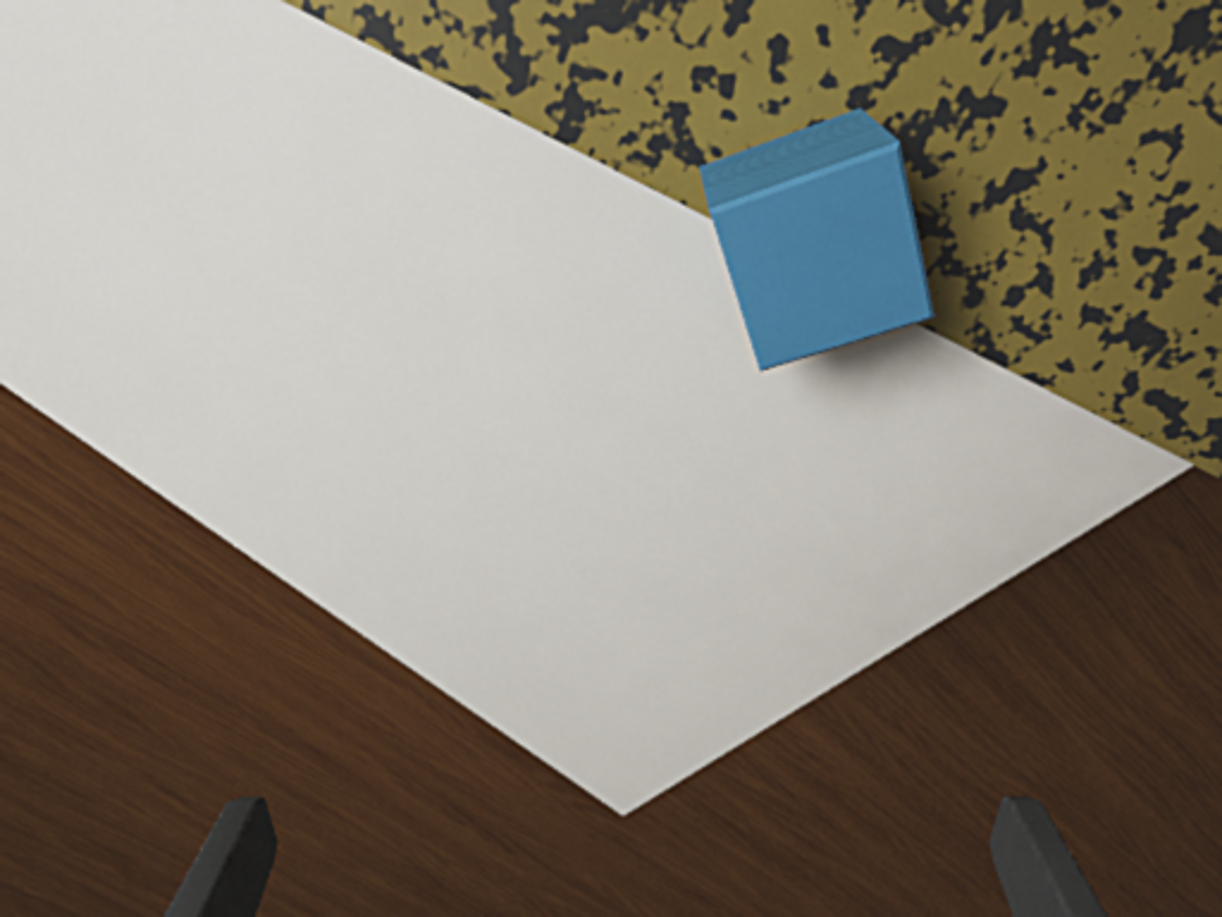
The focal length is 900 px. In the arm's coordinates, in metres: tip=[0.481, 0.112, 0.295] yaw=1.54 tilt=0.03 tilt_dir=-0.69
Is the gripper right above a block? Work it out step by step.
Block: at (819, 237)
Going straight down, the gripper lands at: (638, 225)
Offset right in the picture ≈ 0.052 m
Offset up in the picture ≈ 0.013 m
Picture right, in the arm's axes = (cos(yaw), sin(yaw)) = (cos(1.54), sin(1.54)) = (0.031, 1.000)
Picture up, in the arm's axes = (-sin(yaw), cos(yaw)) = (-1.000, 0.031)
Move = offset right * picture right + offset up * picture up = 0.052 * (0.031, 1.000) + 0.013 * (-1.000, 0.031) = (-0.011, 0.052) m
Target = tip + move = (0.481, 0.112) + (-0.011, 0.052) = (0.470, 0.164) m
Length of the move = sqrt((-0.011)^2 + 0.052^2) = 0.053 m
Lined up (within 0.02 m)? 0.053 >= 0.02, so no
